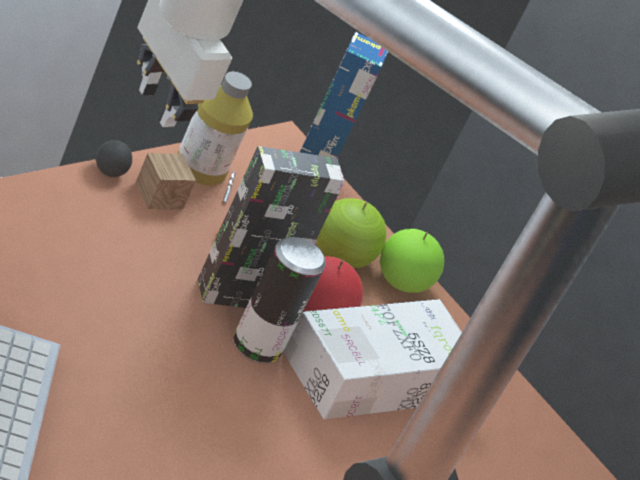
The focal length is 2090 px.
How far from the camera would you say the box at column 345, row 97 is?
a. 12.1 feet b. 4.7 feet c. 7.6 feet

c

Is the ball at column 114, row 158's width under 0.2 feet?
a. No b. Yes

b

